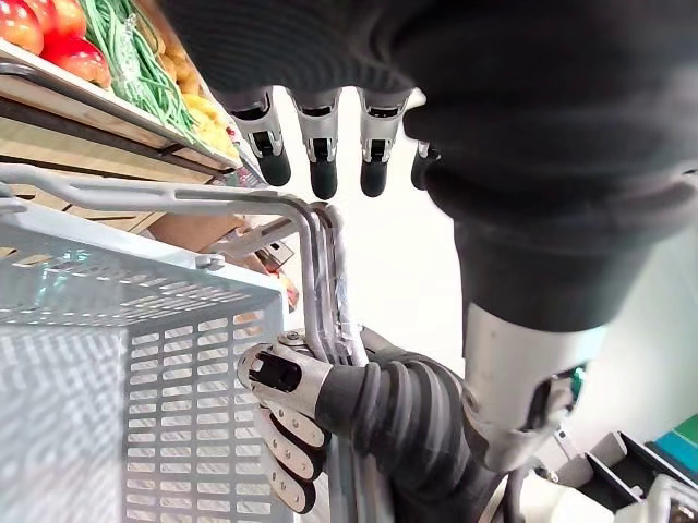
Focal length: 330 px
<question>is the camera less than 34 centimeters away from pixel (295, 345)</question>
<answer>yes</answer>
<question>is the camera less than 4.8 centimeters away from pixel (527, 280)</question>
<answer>no</answer>
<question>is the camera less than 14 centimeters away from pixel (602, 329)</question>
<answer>yes</answer>
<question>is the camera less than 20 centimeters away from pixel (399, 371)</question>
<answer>yes</answer>
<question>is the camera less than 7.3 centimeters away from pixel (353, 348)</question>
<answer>no</answer>
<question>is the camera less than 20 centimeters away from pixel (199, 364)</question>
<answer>no</answer>
